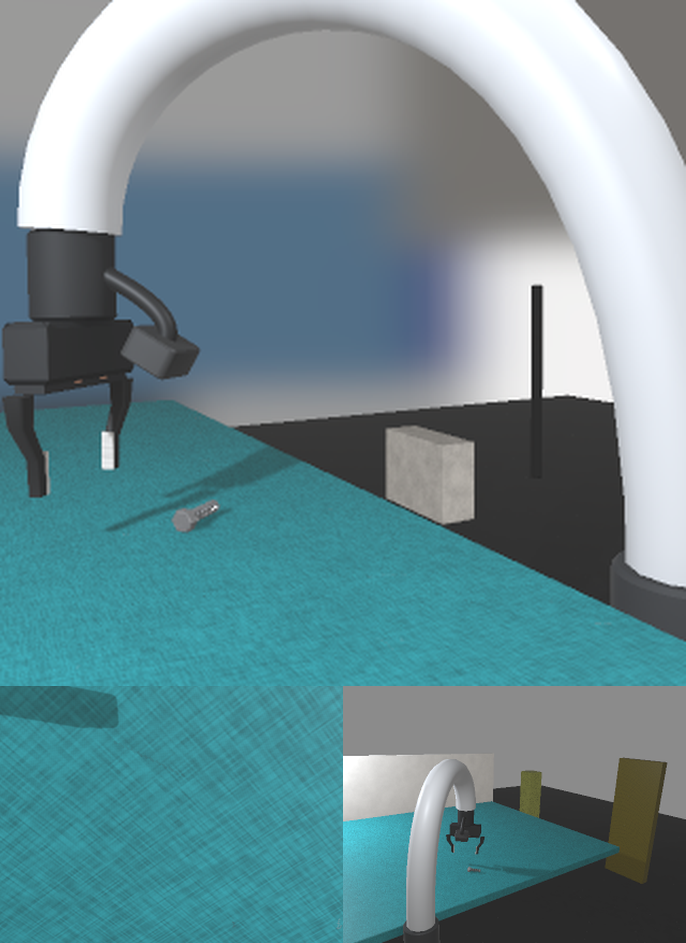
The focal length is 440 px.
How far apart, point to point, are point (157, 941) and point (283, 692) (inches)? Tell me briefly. Estimated: 4.4 in.
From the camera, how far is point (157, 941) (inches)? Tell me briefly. Depth: 7.3 in.
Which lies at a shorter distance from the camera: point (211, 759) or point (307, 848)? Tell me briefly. Should be point (211, 759).
